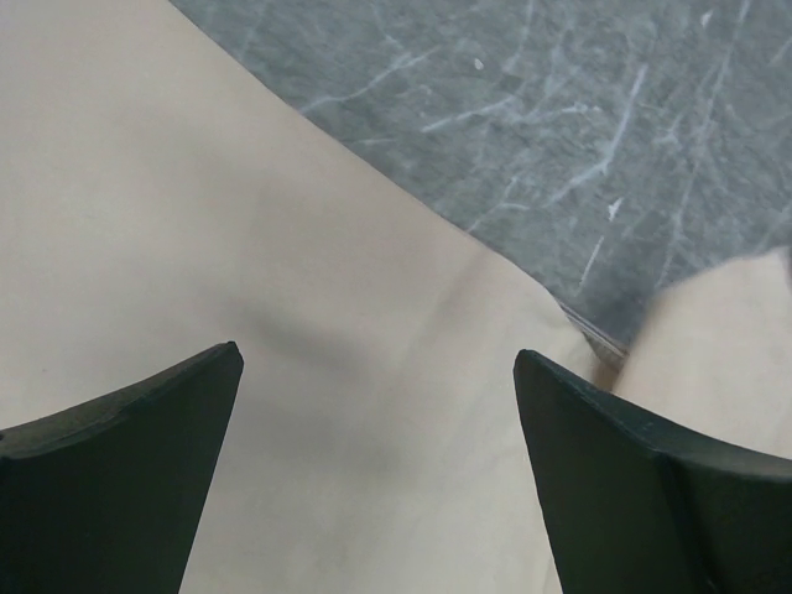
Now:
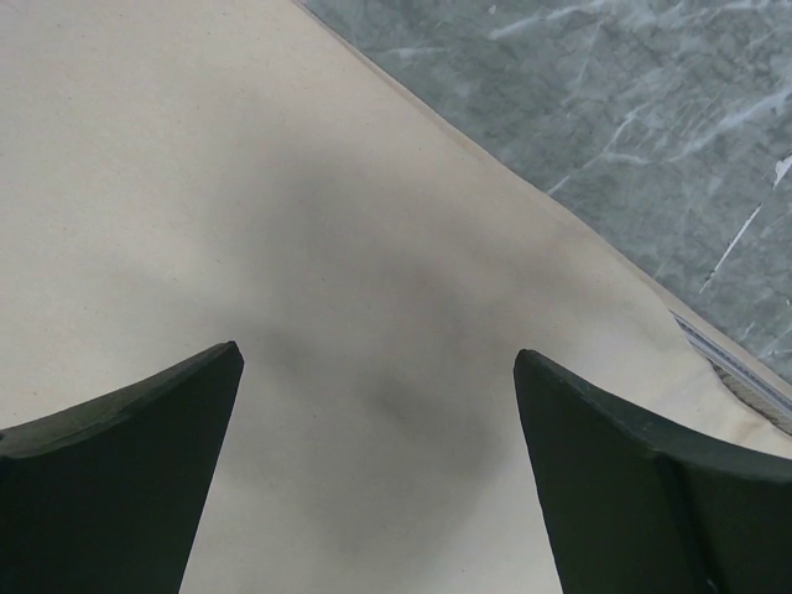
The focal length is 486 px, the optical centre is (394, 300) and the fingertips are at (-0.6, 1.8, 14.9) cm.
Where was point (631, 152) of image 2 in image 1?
[518, 202]
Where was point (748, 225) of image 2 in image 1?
[598, 248]
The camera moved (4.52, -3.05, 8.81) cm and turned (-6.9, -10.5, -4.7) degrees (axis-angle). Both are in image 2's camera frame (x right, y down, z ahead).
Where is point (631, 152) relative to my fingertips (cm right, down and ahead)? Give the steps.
Same point in image 1: (518, 202)
Lens distortion: small
Corrected for the turn = (518, 202) rotated by (6.9, 10.5, 4.7) degrees = (636, 146)
Disparity in y = 146 − 152 = -6 px, too small to triangulate
Depth ≈ 25.3 cm
Right of the camera ≈ 12.5 cm
Down from the camera ≈ -7.8 cm
From the fingertips = (right, down, depth) − fingertips = (12.5, -7.8, 25.3) − (-0.6, 1.8, 14.9) = (13.1, -9.6, 10.4) cm
Would closing now pinch that exact spot? no
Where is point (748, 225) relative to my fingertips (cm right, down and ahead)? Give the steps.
Same point in image 1: (598, 248)
Lens distortion: small, but the parallax is too slight for a reliable depth
Depth ≈ 28.5 cm
Right of the camera ≈ 21.1 cm
Down from the camera ≈ -4.4 cm
From the fingertips = (right, down, depth) − fingertips = (21.1, -4.4, 28.5) − (-0.6, 1.8, 14.9) = (21.7, -6.2, 13.6) cm
Would closing now pinch that exact spot? no
